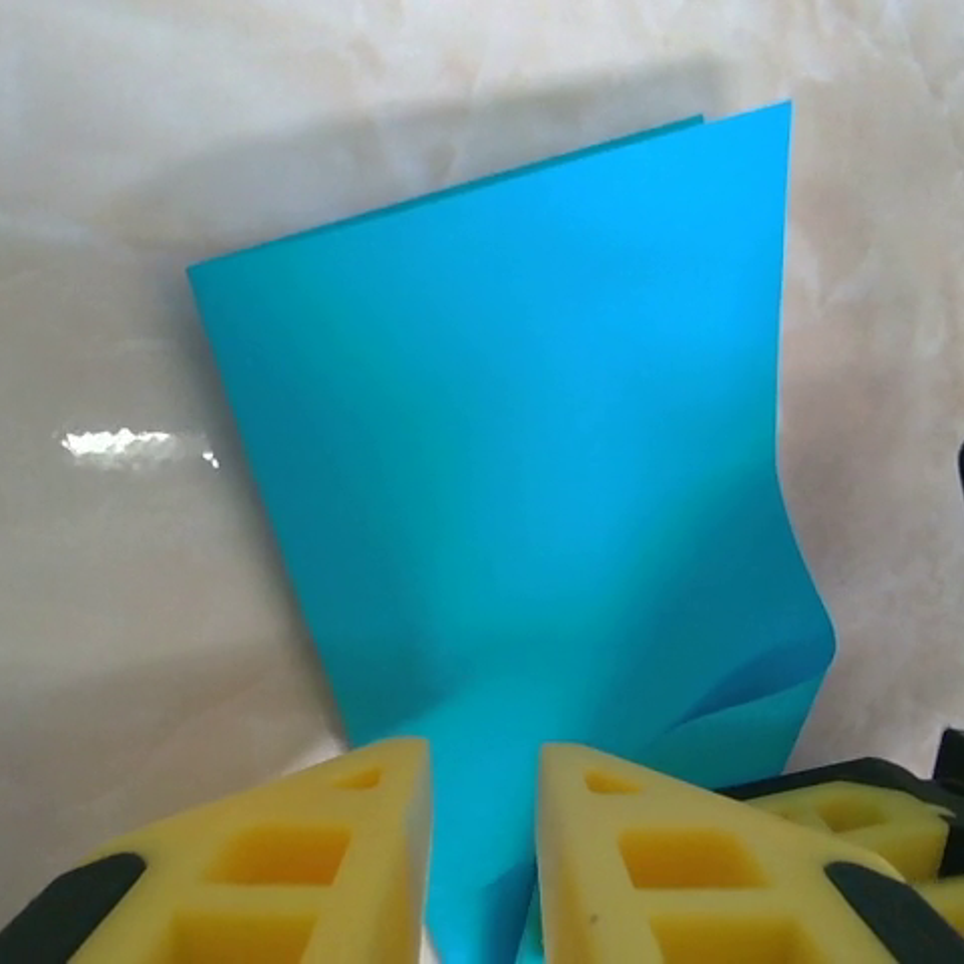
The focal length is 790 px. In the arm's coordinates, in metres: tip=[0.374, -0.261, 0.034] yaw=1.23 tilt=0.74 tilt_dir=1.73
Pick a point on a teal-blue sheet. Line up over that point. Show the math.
Teal-blue sheet: pixel (501, 382)
Spot straight below the gripper: (417, 734)
Error right in the image ≈ 0.011 m
Error up in the image ≈ 0.046 m
Image right, in the arm's axes = (cos(yaw), sin(yaw)) = (cos(1.23), sin(1.23)) = (0.334, 0.942)
Image up, in the arm's axes = (-sin(yaw), cos(yaw)) = (-0.942, 0.334)
Move = error right × image right + error up × image up = 0.011 × (0.334, 0.942) + 0.046 × (-0.942, 0.334) = (-0.040, 0.026) m
Target = tip + move = (0.374, -0.261) + (-0.040, 0.026) = (0.334, -0.235) m
Distance to move = √((-0.040)² + 0.026²) = 0.048 m
Lined up already (within 0.02 m)? 0.048 ≥ 0.02, so no
